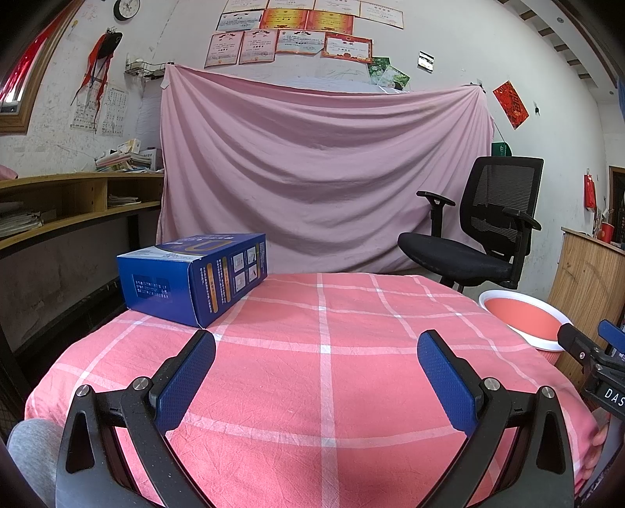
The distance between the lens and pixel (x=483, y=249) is 41.2 in.
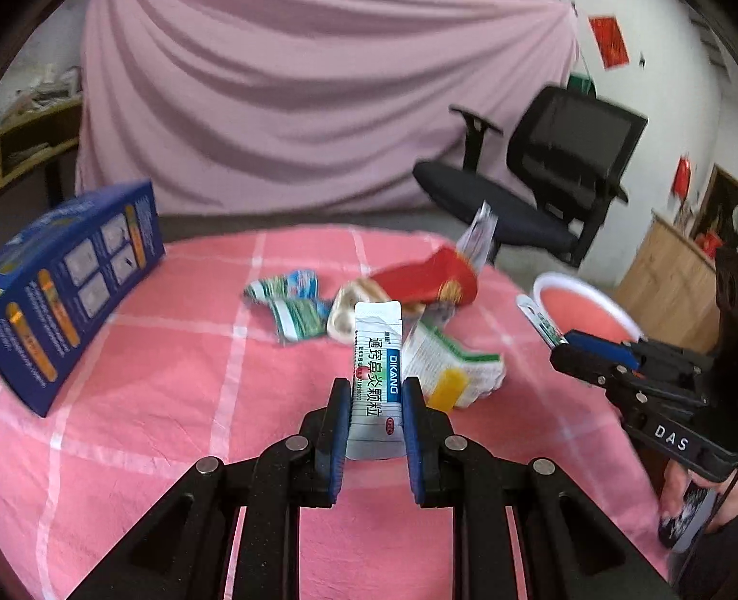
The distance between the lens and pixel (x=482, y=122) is 32.0 in.
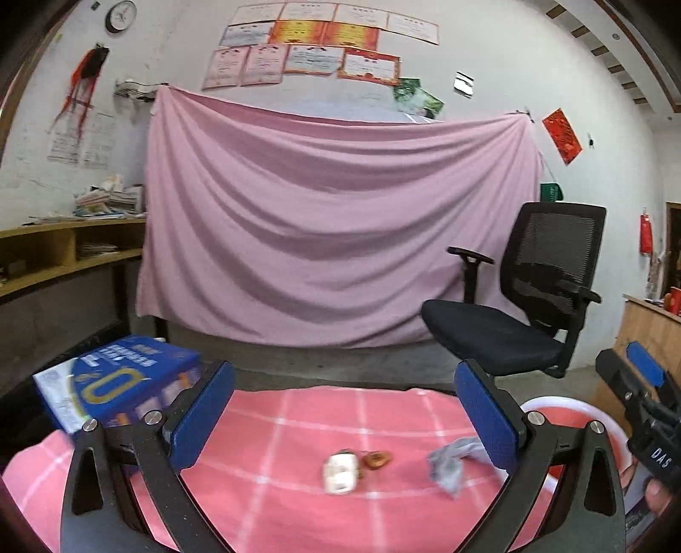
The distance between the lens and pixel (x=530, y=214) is 33.5 in.
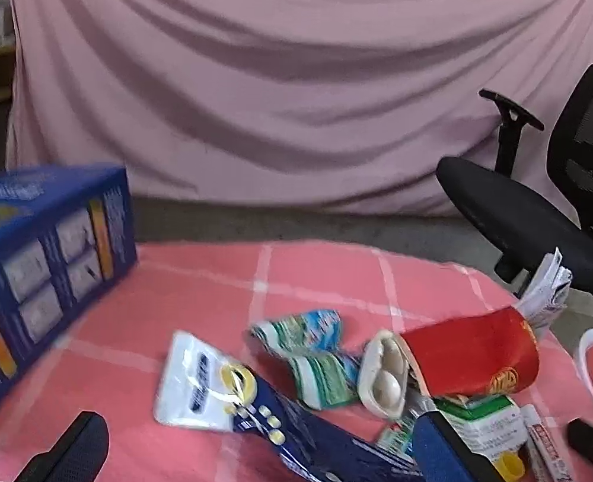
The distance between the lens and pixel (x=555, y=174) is 33.9 in.
